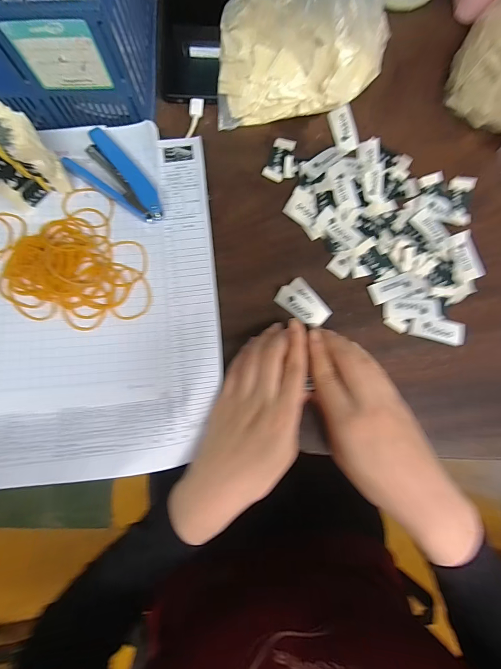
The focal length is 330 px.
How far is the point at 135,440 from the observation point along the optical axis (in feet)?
0.88

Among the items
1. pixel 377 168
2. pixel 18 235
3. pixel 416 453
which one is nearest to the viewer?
pixel 416 453

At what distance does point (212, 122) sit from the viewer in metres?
0.34

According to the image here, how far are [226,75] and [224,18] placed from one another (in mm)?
53

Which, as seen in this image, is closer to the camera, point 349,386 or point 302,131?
point 349,386

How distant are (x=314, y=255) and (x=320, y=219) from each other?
0.04 m

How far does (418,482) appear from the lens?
0.787 ft

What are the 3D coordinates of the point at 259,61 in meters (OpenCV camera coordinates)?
(0.009, -0.260, 0.311)

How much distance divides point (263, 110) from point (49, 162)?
20.6cm

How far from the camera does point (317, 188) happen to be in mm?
323

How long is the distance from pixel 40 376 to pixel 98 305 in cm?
7.6

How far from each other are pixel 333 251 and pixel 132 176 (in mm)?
195

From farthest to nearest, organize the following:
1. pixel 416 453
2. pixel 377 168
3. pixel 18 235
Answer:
1. pixel 377 168
2. pixel 18 235
3. pixel 416 453

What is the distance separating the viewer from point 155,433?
0.27 meters

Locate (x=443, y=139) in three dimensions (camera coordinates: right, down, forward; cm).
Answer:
(20.3, -20.6, 34.4)

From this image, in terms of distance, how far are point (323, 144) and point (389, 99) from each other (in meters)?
0.09

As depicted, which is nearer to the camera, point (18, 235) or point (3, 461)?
point (3, 461)

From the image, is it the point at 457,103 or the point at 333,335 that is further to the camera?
the point at 457,103

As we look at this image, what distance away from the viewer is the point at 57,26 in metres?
0.23

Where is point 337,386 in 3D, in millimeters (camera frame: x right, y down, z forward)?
(71, 43, 267)

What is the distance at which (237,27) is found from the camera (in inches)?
12.42

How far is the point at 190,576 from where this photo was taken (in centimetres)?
37.5

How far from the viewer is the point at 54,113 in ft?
0.98
